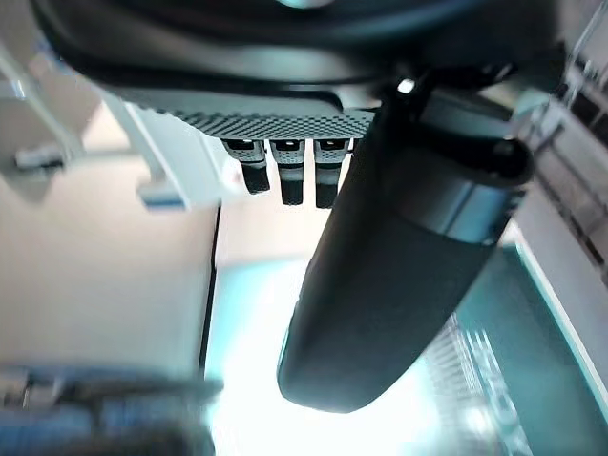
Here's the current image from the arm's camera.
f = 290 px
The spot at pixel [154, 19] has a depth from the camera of 4 cm.
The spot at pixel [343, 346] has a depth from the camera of 7 cm.
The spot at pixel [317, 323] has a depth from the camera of 7 cm.
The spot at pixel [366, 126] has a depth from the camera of 9 cm.
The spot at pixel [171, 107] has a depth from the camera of 6 cm.
